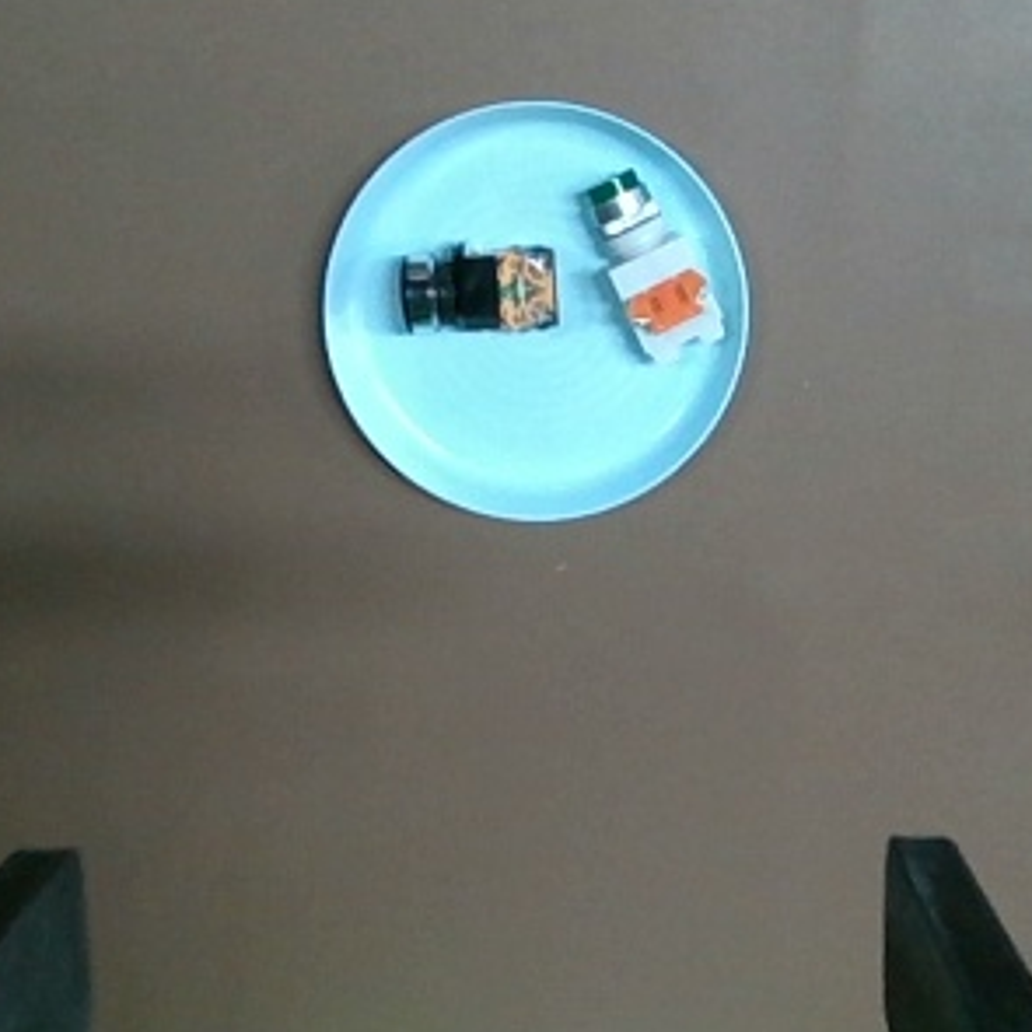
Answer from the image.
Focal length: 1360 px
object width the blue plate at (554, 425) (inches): 7.3
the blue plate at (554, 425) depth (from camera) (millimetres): 610
